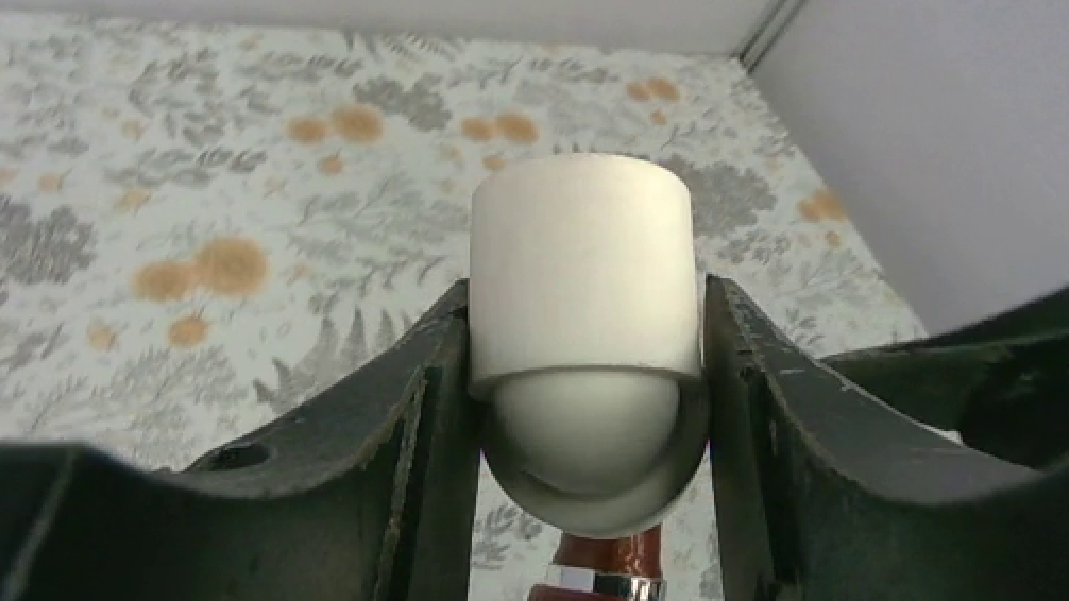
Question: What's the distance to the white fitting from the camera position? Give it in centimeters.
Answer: 11.8

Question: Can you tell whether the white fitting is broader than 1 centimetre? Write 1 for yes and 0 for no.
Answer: 1

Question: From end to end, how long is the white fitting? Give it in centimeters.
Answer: 5.8

